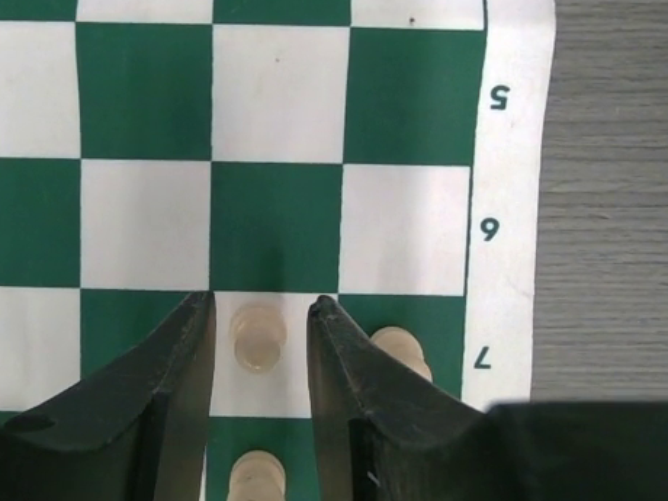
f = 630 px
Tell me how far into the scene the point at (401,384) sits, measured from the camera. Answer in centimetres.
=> Depth: 9.1 centimetres.
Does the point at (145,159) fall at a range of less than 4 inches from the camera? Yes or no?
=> No.
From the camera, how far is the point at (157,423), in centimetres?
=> Roughly 7.5 centimetres from the viewpoint.
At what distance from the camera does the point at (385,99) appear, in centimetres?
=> Looks like 17.6 centimetres.
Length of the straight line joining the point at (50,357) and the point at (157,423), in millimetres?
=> Close to 118 millimetres.
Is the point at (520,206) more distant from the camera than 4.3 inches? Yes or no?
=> Yes.
